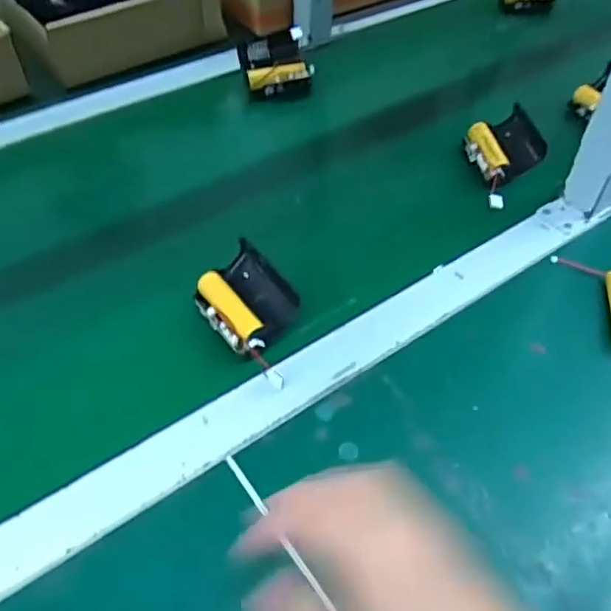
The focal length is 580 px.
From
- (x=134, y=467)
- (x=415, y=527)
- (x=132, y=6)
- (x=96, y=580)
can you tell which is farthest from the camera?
(x=132, y=6)

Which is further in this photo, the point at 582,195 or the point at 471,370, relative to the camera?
the point at 582,195

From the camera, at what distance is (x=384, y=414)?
416 mm

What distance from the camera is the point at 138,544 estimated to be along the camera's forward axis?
14.24 inches

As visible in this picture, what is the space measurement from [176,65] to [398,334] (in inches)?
19.95

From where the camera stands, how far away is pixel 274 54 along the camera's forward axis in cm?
72.1

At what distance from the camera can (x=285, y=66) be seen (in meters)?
0.69

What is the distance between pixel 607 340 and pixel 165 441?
0.35 meters

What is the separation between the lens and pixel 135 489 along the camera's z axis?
0.38 meters

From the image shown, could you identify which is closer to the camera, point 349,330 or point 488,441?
point 488,441

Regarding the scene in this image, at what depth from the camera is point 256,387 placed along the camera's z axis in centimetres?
42.5

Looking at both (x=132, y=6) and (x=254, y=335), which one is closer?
(x=254, y=335)

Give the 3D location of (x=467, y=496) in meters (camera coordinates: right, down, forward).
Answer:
(0.105, 0.124, 0.376)

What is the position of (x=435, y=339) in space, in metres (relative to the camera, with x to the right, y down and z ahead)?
(0.103, 0.027, 0.461)

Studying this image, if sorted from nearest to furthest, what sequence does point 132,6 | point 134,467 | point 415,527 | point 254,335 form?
1. point 415,527
2. point 134,467
3. point 254,335
4. point 132,6

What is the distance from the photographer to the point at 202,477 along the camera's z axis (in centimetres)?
38.5

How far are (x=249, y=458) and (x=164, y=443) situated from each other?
2.37 inches

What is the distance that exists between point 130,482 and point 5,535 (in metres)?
0.08

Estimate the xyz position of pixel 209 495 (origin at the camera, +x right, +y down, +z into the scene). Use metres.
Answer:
(-0.062, 0.124, 0.378)

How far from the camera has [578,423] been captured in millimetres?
416

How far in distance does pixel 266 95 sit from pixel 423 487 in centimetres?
50.3

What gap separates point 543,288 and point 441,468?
0.653 ft

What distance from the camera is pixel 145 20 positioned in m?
0.70
